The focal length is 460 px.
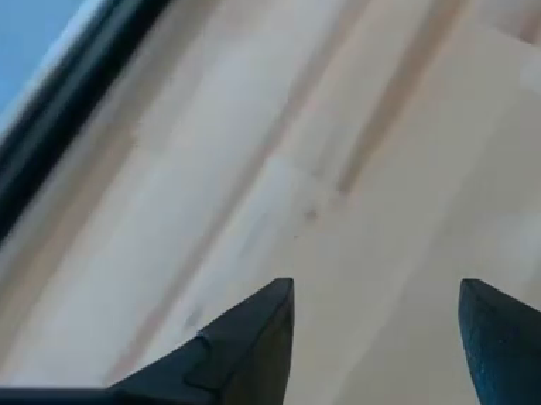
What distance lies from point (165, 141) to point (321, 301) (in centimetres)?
11.6

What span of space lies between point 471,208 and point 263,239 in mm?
100

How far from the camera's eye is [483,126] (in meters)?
0.209

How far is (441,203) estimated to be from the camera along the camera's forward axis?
8.12 inches

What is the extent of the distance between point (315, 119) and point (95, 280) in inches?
5.38

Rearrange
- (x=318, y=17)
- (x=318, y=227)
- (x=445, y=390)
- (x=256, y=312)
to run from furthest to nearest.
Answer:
(x=318, y=17)
(x=318, y=227)
(x=445, y=390)
(x=256, y=312)

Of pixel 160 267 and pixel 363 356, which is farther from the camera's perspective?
pixel 160 267

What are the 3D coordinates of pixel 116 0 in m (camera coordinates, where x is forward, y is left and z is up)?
(0.263, 0.080, 0.107)

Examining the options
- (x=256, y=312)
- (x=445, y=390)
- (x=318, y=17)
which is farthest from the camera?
(x=318, y=17)

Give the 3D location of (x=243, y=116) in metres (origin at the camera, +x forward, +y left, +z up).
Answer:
(0.243, 0.013, 0.044)

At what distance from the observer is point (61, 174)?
0.261 m

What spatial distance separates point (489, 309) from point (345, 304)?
0.128m

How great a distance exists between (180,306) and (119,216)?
2.26 inches

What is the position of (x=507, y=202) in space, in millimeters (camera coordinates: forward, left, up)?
(198, -110, 0)

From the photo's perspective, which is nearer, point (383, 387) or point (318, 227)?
point (383, 387)

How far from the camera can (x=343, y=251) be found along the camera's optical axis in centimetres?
21.3

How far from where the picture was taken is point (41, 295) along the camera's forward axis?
0.248m

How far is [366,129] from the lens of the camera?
0.736ft

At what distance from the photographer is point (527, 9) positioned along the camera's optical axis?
217 millimetres

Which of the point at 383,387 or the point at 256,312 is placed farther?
the point at 383,387

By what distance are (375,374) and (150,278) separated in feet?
0.388

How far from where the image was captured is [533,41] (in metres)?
0.212

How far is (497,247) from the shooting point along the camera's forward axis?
19.5cm
